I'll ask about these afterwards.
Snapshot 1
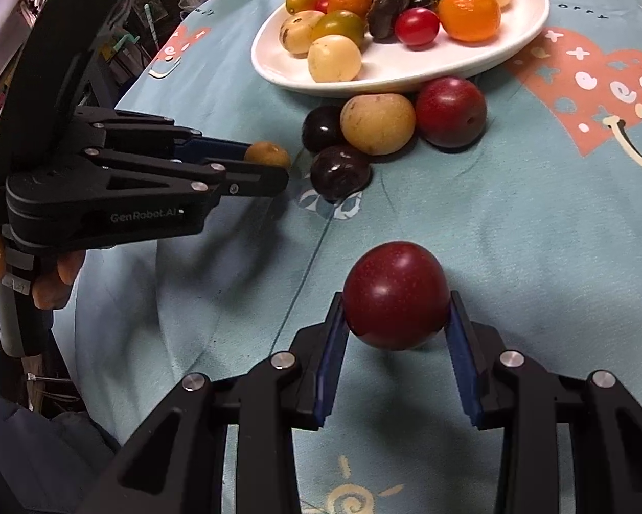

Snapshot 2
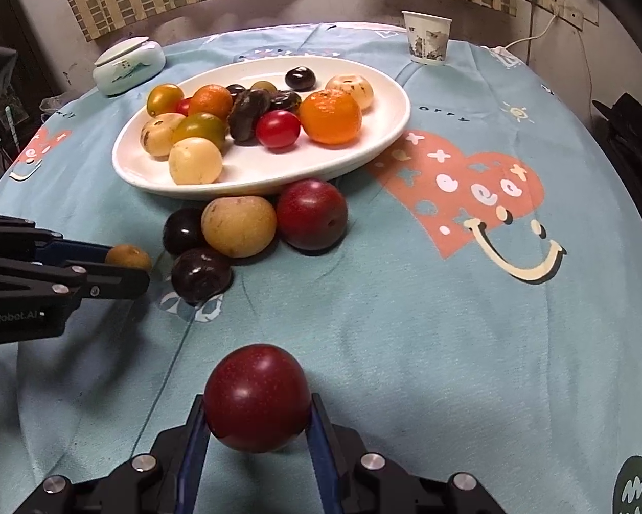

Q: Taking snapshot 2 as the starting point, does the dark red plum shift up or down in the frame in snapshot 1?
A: up
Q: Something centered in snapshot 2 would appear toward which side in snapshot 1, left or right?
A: right
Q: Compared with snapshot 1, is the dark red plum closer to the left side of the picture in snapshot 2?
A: yes
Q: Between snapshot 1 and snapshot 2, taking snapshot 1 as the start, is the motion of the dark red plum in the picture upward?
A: no
